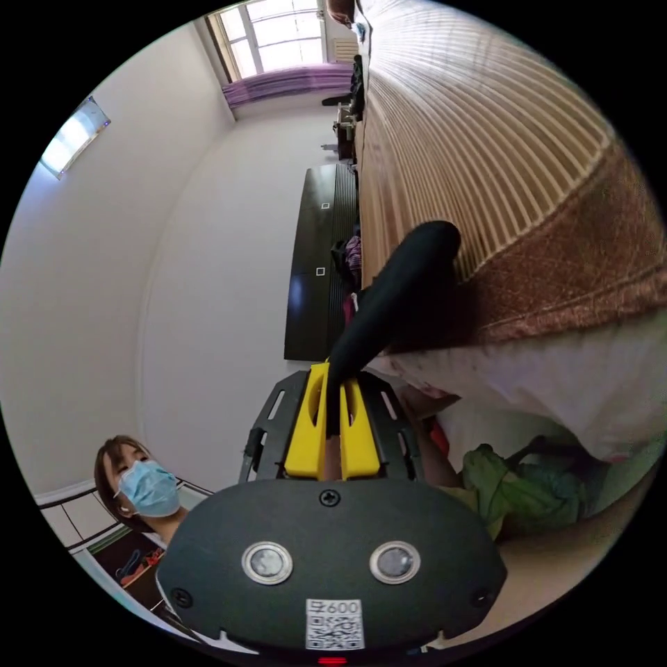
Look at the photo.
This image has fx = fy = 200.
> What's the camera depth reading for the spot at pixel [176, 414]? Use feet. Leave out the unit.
5.6
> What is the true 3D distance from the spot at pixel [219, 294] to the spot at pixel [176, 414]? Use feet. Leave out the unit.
4.7
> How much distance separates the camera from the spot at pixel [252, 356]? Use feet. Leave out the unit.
5.6
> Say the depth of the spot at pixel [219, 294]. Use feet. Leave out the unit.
5.8
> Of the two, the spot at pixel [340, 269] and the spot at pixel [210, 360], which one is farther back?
spot at pixel [210, 360]
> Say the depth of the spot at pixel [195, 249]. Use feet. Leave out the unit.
6.0
